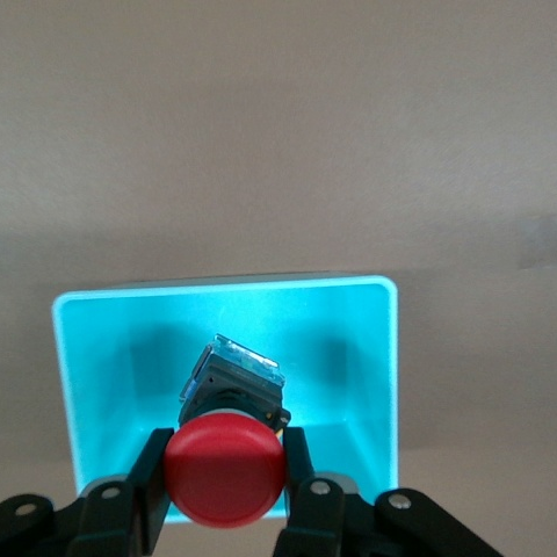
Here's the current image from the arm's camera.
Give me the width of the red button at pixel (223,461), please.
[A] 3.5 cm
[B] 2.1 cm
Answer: [A] 3.5 cm
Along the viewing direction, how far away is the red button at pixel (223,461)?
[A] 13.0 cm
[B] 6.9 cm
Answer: [A] 13.0 cm
